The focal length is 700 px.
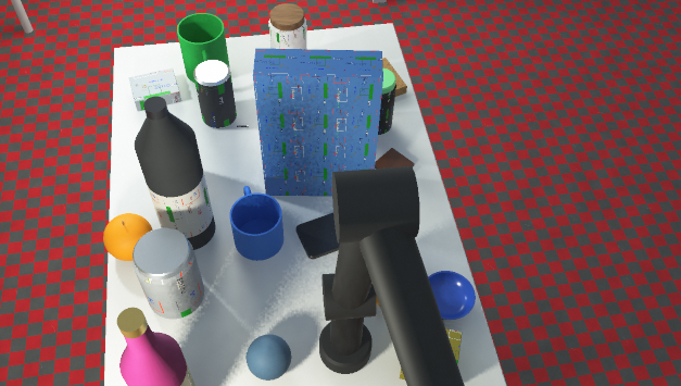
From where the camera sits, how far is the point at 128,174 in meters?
1.279

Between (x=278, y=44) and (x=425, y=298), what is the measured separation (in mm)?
873

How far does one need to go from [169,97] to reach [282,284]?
0.462 m

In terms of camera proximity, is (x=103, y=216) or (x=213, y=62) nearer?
(x=213, y=62)

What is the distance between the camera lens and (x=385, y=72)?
4.157 ft

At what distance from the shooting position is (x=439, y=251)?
47.08 inches

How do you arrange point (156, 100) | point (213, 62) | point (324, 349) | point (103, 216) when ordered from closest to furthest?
point (156, 100) < point (324, 349) < point (213, 62) < point (103, 216)

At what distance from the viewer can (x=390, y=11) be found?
248.0 cm

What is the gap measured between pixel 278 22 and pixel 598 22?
5.184 ft

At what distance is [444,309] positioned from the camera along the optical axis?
112.7cm

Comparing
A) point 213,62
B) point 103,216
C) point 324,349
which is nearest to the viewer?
point 324,349

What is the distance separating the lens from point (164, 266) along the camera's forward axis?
1.010 metres

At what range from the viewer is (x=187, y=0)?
248.7 cm

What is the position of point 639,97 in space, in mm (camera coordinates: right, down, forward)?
(973, -311, 2259)

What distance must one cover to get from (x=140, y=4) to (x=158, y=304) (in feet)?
5.494

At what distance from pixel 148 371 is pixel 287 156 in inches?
17.64

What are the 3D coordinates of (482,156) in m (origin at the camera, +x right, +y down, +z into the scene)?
(0.428, -0.111, 2.099)

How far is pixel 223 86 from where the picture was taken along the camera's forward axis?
49.72 inches

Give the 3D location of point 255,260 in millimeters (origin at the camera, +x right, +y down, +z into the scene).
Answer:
(-142, 113, 1178)

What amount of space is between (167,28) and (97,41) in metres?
0.233

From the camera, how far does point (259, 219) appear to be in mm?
1222

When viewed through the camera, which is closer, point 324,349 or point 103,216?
point 324,349

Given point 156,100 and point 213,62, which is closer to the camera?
point 156,100
